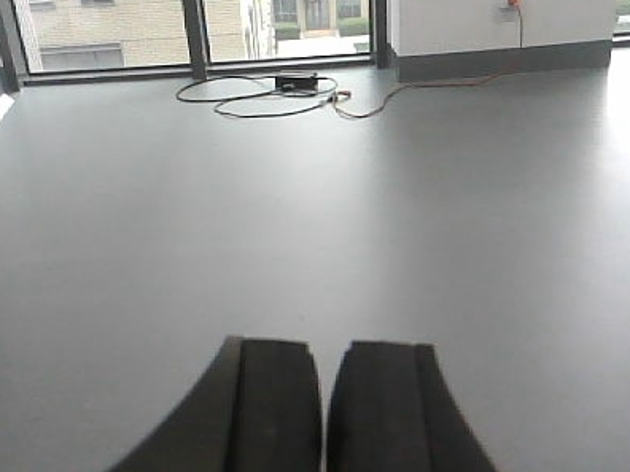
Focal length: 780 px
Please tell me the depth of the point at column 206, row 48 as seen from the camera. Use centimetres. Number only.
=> 347.6
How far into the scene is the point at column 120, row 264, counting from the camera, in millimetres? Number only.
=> 1999
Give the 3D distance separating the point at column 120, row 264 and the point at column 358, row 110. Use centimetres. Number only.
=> 127.1
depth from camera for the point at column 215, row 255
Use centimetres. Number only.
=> 201.1
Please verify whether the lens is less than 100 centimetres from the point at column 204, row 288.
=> nope
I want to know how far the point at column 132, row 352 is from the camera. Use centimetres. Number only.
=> 165.4
